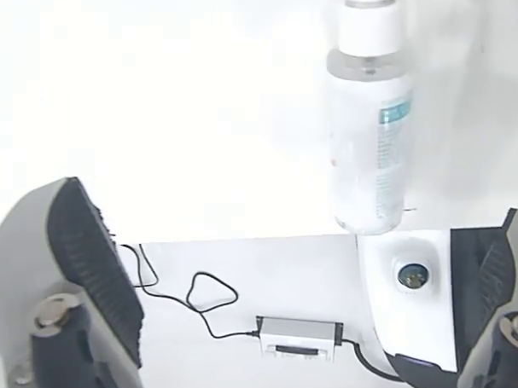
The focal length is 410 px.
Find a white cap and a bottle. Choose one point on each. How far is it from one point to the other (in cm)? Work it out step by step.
White cap: pixel (371, 25), depth: about 16.3 cm
Bottle: pixel (368, 62), depth: about 17.1 cm
Difference in the image plane: about 1.3 cm
Depth difference = 17.1 - 16.3 = 0.8 cm
Total distance = sqrt(difference in the image plane^2 + depth difference^2) = sqrt(1.3^2 + 0.8^2) = 1.5 cm
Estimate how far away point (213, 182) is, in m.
0.259
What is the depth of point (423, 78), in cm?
20.4
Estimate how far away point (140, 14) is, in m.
0.200
